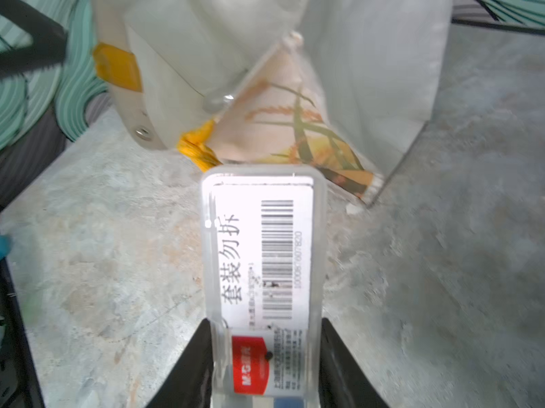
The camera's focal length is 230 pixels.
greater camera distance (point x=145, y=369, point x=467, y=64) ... point x=467, y=64
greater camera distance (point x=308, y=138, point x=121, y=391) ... point x=121, y=391
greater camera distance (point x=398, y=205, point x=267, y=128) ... point x=398, y=205
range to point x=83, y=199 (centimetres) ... 38.6
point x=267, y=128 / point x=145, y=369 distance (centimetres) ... 27.4
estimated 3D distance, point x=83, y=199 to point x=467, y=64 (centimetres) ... 61.7
